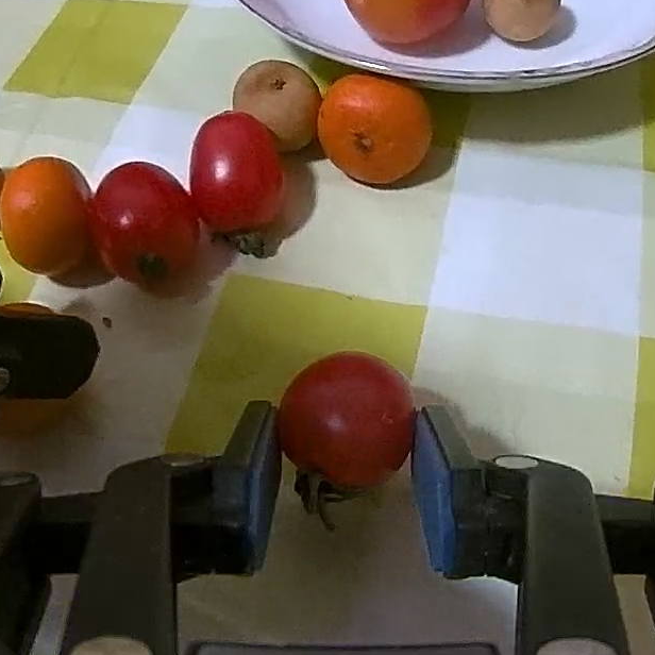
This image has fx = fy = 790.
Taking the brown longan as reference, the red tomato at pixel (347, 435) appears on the left side in the photo.
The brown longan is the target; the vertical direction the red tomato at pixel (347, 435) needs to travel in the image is up.
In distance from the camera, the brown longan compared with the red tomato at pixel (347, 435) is farther.
